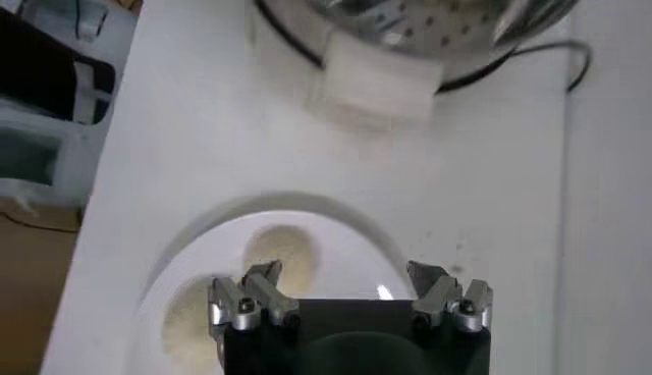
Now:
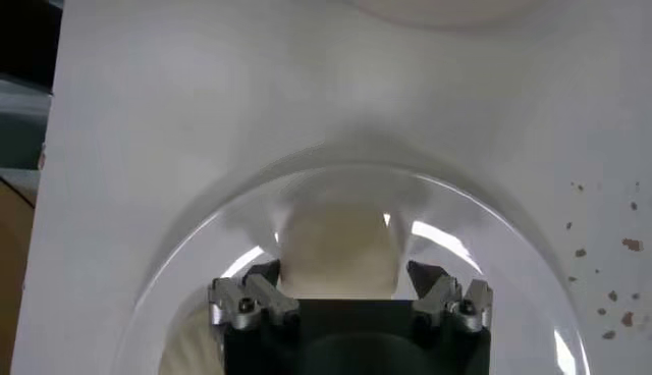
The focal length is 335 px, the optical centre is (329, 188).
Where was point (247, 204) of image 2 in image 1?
[225, 231]
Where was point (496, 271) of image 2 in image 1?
[372, 282]
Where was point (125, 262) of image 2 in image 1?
[138, 264]
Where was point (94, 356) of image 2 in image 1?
[109, 326]
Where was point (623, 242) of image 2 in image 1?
[450, 269]
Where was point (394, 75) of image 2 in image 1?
[322, 159]
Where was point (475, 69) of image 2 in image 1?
[371, 160]
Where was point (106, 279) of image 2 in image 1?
[123, 274]
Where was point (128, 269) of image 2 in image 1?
[139, 268]
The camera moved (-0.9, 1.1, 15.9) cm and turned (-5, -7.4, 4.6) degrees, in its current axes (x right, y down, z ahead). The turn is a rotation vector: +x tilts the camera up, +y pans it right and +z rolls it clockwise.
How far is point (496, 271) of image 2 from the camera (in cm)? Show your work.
Same point in image 1: (372, 282)
Lens distortion: small
Corrected for the turn = (372, 282) rotated by (5, 7.4, -4.6) degrees = (422, 248)
Shift in x = 422 - 496 = -74 px
Pixels from centre = 422 - 329 = 93 px
Depth = (focal length * move right - pixels from centre * move ahead) / shift = (335 * (-0.9) - 93 * 15.9) / (-74) = (-301.5 - 1478.7) / (-74) = -1780.2 / (-74) = 24.1 cm
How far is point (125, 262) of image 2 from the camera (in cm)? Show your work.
Same point in image 1: (138, 264)
Lens distortion: small
Corrected for the turn = (138, 264) rotated by (5, 7.4, -4.6) degrees = (199, 242)
Shift in x = 199 - 125 = 74 px
Pixels from centre = 199 - 329 = -130 px
Depth = (focal length * move right - pixels from centre * move ahead) / shift = (335 * (-0.9) - (-130) * 15.9) / 74 = (-301.5 - (-2067)) / 74 = 1765.5 / 74 = 23.9 cm
